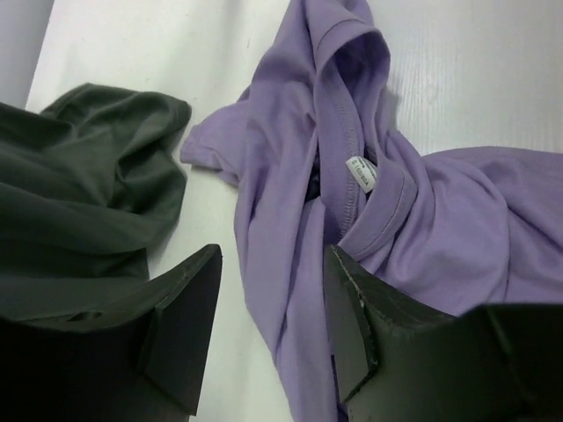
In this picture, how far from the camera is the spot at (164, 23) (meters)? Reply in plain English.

In this image, the depth of the spot at (164, 23) is roughly 0.428 meters.

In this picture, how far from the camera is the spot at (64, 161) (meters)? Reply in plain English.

In this image, the depth of the spot at (64, 161) is roughly 0.404 meters.

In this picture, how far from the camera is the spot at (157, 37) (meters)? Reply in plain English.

In this image, the depth of the spot at (157, 37) is roughly 0.430 meters.

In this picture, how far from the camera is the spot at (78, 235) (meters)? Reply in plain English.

In this image, the depth of the spot at (78, 235) is roughly 0.300 meters.

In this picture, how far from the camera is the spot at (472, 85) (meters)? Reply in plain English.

In this image, the depth of the spot at (472, 85) is roughly 0.251 meters.

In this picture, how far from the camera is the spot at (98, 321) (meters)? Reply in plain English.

In this image, the depth of the spot at (98, 321) is roughly 0.069 meters.

